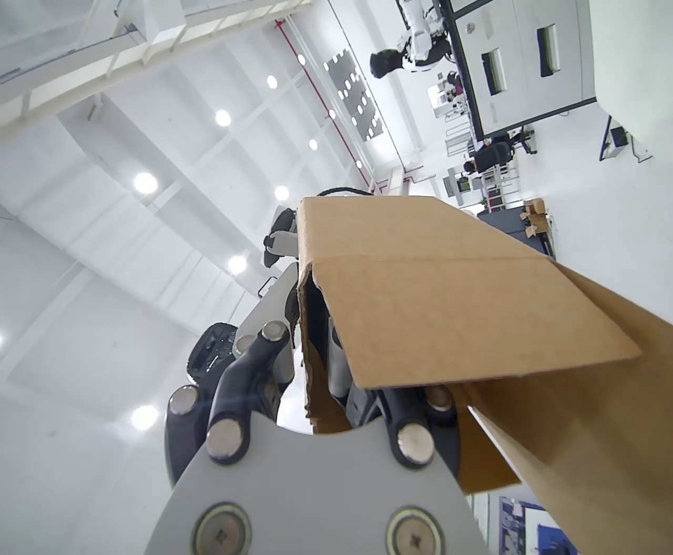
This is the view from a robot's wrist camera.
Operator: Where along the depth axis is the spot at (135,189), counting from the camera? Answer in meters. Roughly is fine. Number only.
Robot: 3.06
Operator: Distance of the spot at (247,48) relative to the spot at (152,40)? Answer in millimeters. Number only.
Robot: 2811
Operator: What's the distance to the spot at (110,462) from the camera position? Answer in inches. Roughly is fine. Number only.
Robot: 96
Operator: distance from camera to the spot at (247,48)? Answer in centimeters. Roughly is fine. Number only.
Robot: 473
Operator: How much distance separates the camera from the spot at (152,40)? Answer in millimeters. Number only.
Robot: 2640
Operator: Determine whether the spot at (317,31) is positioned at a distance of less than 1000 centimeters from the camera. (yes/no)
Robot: yes
